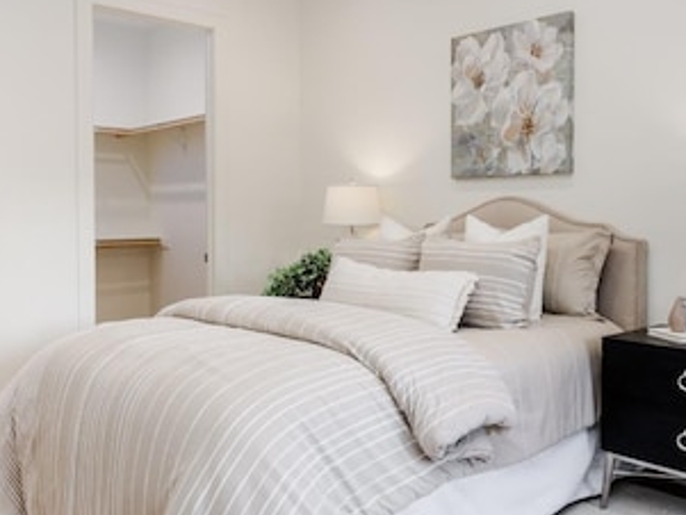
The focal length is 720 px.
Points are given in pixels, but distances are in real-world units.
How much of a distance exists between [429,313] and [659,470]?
1011 millimetres

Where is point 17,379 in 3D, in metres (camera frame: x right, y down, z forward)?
(-1.13, 0.43, 2.76)

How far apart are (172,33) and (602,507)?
16.3ft

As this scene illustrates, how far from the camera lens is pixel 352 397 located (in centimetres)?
194

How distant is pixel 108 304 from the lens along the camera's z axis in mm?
6328

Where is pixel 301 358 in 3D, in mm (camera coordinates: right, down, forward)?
(-105, 288, 2108)

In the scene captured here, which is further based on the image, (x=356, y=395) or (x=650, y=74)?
(x=650, y=74)

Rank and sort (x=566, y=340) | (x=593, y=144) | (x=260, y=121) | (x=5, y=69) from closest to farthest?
(x=566, y=340)
(x=593, y=144)
(x=5, y=69)
(x=260, y=121)

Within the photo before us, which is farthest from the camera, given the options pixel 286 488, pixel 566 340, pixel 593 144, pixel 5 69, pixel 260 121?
pixel 260 121

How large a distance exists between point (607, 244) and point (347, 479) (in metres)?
1.83

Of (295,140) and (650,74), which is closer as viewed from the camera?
(650,74)

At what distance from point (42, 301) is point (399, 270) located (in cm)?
198

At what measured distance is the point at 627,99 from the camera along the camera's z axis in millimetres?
3093

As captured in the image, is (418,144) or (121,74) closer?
(418,144)

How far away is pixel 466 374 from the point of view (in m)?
2.10

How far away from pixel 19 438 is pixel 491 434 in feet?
5.39

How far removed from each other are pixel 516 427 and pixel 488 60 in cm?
213

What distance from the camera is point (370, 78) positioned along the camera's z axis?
178 inches

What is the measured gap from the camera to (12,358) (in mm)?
4014

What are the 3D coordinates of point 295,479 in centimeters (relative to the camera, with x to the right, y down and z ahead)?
(-10, 51, 171)

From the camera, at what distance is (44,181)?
4085mm

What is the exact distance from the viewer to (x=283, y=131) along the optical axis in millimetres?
5039

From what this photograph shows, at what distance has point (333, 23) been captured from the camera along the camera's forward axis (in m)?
4.78
